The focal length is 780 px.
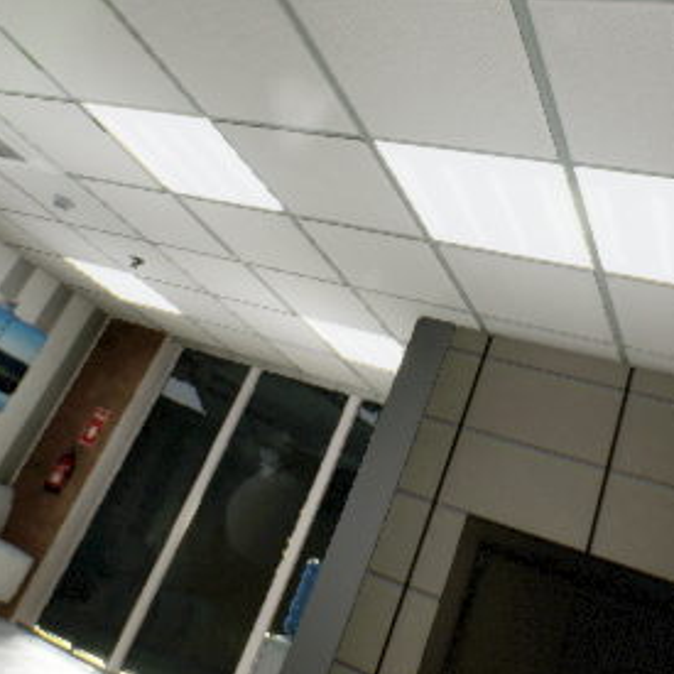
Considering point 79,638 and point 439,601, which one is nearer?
point 439,601

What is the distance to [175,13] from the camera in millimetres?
3347

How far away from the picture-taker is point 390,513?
5.39 metres

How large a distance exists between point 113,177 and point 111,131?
82 centimetres

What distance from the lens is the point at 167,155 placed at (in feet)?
16.1

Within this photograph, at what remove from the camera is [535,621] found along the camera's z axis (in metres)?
4.89

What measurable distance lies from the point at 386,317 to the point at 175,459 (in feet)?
14.6

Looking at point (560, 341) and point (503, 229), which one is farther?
point (560, 341)

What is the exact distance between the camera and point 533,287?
454cm

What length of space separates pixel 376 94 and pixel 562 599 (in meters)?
3.22

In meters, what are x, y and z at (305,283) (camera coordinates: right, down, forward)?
(-0.21, -0.46, 6.22)

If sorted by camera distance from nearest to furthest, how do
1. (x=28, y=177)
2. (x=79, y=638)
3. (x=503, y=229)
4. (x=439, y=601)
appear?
1. (x=503, y=229)
2. (x=439, y=601)
3. (x=28, y=177)
4. (x=79, y=638)

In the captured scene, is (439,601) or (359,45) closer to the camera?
(359,45)

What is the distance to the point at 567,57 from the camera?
99.9 inches

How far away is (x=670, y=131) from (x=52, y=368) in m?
8.98

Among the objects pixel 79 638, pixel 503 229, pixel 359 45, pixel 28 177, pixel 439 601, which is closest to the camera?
pixel 359 45

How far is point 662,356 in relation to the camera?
4.72m

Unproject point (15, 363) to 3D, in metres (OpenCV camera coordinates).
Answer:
(-3.56, 0.16, 9.88)

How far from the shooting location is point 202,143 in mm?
4532

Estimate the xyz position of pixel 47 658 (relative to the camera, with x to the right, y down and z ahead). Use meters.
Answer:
(-2.57, 2.82, 8.61)

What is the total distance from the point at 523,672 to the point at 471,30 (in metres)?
3.72

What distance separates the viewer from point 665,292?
3.91 meters

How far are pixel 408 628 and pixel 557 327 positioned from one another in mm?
1979
